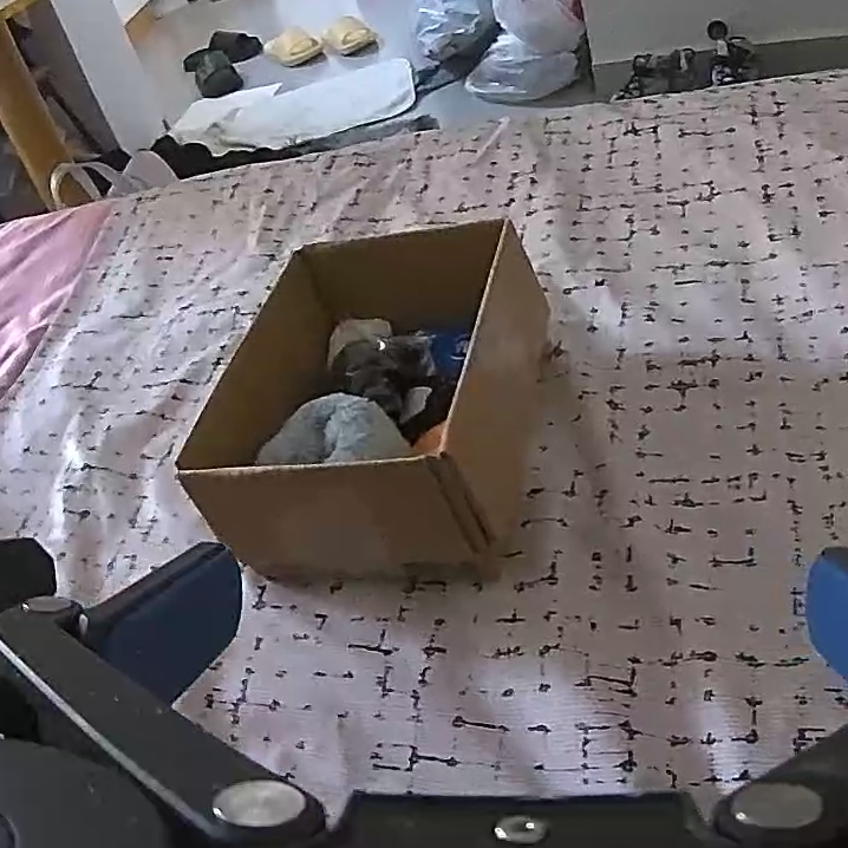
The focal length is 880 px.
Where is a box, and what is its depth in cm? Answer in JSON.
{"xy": [400, 517], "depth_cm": 41.0}
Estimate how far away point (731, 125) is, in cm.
72.4
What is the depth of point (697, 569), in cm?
42.9
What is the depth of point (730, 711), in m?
0.370
